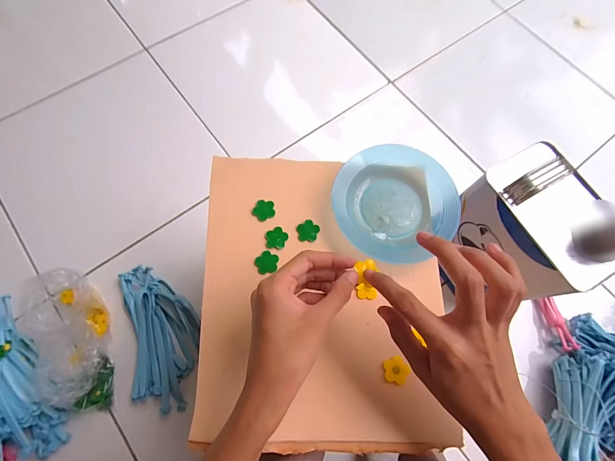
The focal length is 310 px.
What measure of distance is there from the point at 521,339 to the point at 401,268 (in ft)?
1.50

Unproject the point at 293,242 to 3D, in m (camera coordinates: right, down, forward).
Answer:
(-0.014, 0.013, 0.328)

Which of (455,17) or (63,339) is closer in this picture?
(63,339)

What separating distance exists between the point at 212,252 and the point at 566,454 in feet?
1.81

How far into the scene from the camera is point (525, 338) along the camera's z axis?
1.960 feet

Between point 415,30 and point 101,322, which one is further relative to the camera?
point 415,30

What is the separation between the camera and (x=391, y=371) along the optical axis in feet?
0.95

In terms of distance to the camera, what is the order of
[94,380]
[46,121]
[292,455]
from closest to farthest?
[292,455]
[94,380]
[46,121]

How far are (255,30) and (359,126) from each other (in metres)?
0.34

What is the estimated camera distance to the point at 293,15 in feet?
2.42

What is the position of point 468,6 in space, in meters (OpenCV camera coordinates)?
(0.395, -0.552, 0.767)

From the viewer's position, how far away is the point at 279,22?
0.74 metres

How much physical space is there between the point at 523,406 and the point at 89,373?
0.53 meters

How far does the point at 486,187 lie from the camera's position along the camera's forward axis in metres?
0.38

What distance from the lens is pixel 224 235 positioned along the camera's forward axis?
1.077 ft

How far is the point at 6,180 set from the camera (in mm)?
596

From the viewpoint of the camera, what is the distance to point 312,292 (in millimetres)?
283

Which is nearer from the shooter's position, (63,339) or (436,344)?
(436,344)

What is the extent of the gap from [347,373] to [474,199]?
273mm

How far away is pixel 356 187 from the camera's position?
34.0 centimetres

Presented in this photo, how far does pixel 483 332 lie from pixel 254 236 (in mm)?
220

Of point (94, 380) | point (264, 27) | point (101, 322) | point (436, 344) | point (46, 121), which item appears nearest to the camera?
point (436, 344)

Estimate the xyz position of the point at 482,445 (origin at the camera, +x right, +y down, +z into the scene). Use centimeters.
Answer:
(12.5, 15.3, 22.2)
